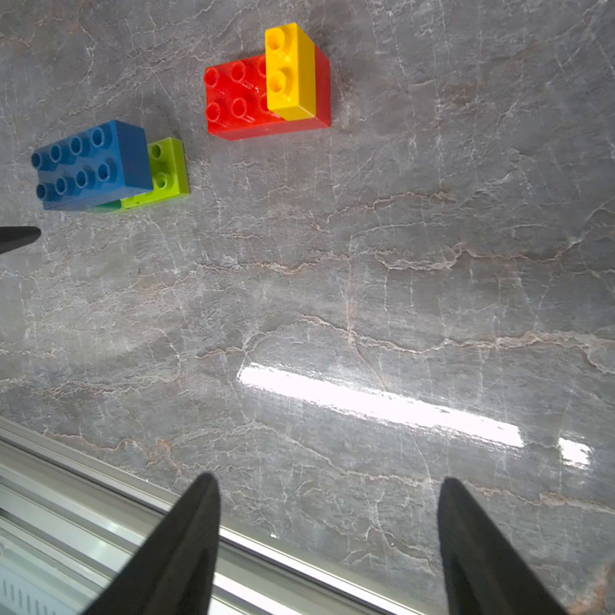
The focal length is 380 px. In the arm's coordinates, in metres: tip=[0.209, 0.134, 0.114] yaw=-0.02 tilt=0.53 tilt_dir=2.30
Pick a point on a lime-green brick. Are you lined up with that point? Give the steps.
Lime-green brick: at (165, 151)
Spot straight below the gripper: (404, 370)
Gap right in the picture ~ -0.139 m
Gap up in the picture ~ 0.110 m
Picture right, in the arm's axes = (cos(yaw), sin(yaw)) = (cos(-0.02), sin(-0.02)) = (1.000, -0.020)
Picture up, in the arm's axes = (-sin(yaw), cos(yaw)) = (0.020, 1.000)
Move = gap right * picture right + gap up * picture up = -0.139 * (1.000, -0.020) + 0.110 * (0.020, 1.000) = (-0.137, 0.113) m
New position = tip + move = (0.209, 0.134) + (-0.137, 0.113) = (0.072, 0.247) m
Distance to move = sqrt((-0.137)**2 + 0.113**2) = 0.178 m
Lined up (within 0.02 m)? 0.178 >= 0.02, so no
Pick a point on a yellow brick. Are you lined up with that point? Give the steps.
Yellow brick: at (290, 49)
Spot straight below the gripper: (404, 370)
Gap right in the picture ~ -0.044 m
Gap up in the picture ~ 0.136 m
Picture right, in the arm's axes = (cos(yaw), sin(yaw)) = (cos(-0.02), sin(-0.02)) = (1.000, -0.020)
Picture up, in the arm's axes = (-sin(yaw), cos(yaw)) = (0.020, 1.000)
Move = gap right * picture right + gap up * picture up = -0.044 * (1.000, -0.020) + 0.136 * (0.020, 1.000) = (-0.041, 0.137) m
New position = tip + move = (0.209, 0.134) + (-0.041, 0.137) = (0.168, 0.271) m
Distance to move = sqrt((-0.041)**2 + 0.137**2) = 0.143 m
Lined up (within 0.02 m)? 0.143 >= 0.02, so no
